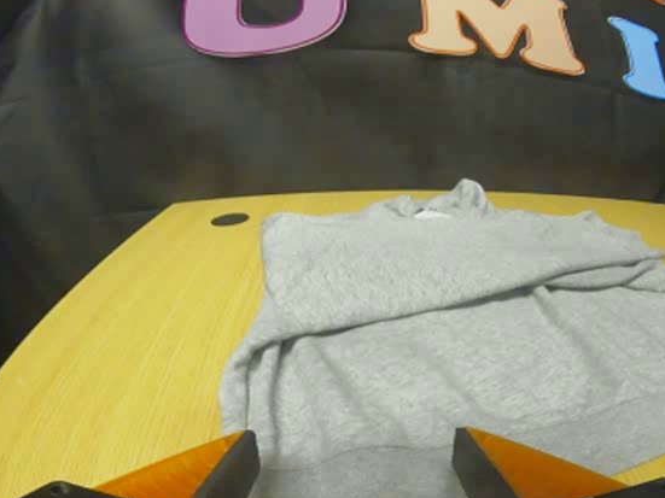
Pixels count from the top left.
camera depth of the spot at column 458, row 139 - 62.6 centimetres
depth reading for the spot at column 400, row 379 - 21.4 centimetres
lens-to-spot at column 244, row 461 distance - 11.8 centimetres
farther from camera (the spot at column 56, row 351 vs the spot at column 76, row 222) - the spot at column 76, row 222
